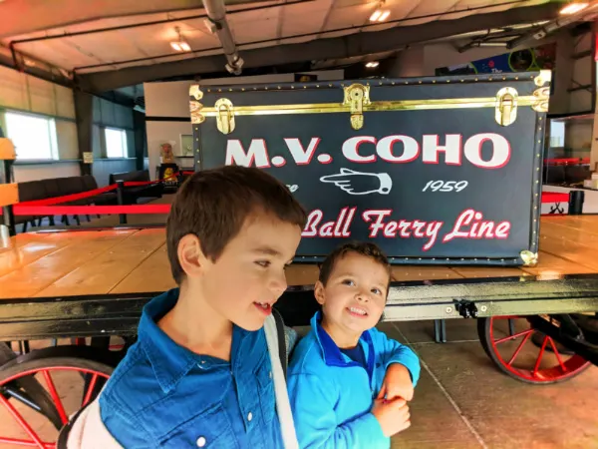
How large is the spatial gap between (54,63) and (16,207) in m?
9.16

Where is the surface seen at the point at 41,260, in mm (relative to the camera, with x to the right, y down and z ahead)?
(-1109, 157, 1805)

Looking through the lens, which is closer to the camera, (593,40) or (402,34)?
(402,34)

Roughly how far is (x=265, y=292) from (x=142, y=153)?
67.8 ft

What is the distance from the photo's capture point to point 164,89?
44.5 ft

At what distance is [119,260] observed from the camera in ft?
5.98

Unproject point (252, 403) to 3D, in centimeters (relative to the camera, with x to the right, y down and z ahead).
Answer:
(-11, 42, 98)

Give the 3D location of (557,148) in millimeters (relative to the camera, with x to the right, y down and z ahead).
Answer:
(9015, -2658, 14609)

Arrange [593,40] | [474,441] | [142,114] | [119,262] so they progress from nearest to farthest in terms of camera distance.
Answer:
[119,262]
[474,441]
[593,40]
[142,114]

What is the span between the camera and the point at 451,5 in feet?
29.5

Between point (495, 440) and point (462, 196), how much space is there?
4.85ft

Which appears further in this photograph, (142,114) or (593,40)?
(142,114)

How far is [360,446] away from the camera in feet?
3.75

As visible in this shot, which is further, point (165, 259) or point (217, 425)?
point (165, 259)

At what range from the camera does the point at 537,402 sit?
101 inches

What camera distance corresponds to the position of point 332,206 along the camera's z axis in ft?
5.40

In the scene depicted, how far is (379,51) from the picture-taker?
1120cm

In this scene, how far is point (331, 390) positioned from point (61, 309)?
89 cm

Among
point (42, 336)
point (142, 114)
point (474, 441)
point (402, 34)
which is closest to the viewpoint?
point (42, 336)

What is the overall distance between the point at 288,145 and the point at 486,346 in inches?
81.6

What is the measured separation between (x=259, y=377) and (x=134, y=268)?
0.90m

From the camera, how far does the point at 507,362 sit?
3.03m

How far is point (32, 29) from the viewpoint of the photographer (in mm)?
6973
